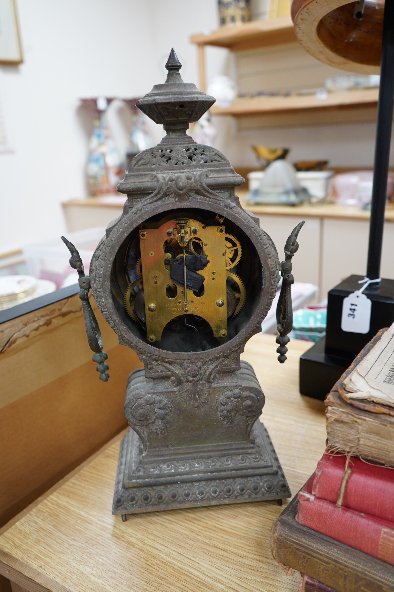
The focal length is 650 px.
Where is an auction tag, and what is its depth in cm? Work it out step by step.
Position in the image: (356, 313)
Opposite edges: (354, 332), (358, 290)
Span in pixels = sqrt((358 - 354)^2 + (332 - 290)^2) = 42 px
Real span ≈ 5.0 cm
Distance from the camera = focal length * real span / span in pixels = 650 * 5.0 / 42 = 77.4 cm
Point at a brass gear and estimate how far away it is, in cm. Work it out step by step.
Position in the image: (133, 296)
Opposite edges: (130, 316), (138, 259)
Span in pixels = sqrt((138 - 130)^2 + (316 - 259)^2) = 58 px
Real span ≈ 5.9 cm
Distance from the camera = focal length * real span / span in pixels = 650 * 5.9 / 58 = 66.1 cm
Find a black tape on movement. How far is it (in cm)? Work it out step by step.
Position in the image: (190, 271)
Opposite edges: (174, 282), (206, 258)
Span in pixels = sqrt((206 - 174)^2 + (282 - 258)^2) = 40 px
Real span ≈ 4.0 cm
Distance from the camera = focal length * real span / span in pixels = 650 * 4.0 / 40 = 65.0 cm
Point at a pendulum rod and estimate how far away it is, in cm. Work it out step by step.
Position in the image: (185, 281)
Opposite edges: (183, 248), (186, 312)
Span in pixels = sqrt((186 - 183)^2 + (312 - 248)^2) = 64 px
Real span ≈ 6.5 cm
Distance from the camera = focal length * real span / span in pixels = 650 * 6.5 / 64 = 66.0 cm
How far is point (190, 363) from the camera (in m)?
0.656
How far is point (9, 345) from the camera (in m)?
0.672
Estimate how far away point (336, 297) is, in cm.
78.3
